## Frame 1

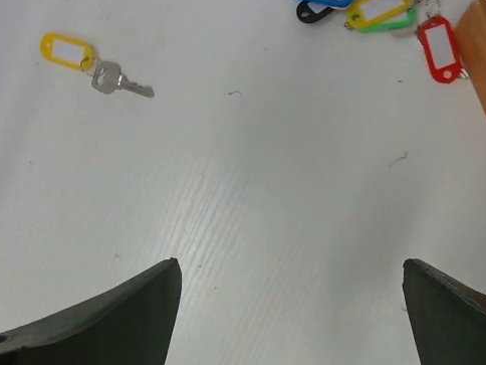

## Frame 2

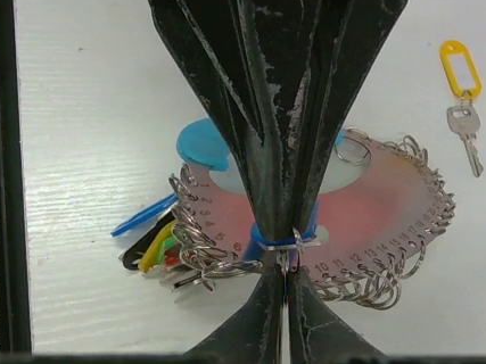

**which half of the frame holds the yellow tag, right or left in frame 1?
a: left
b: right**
a

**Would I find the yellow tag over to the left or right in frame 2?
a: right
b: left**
a

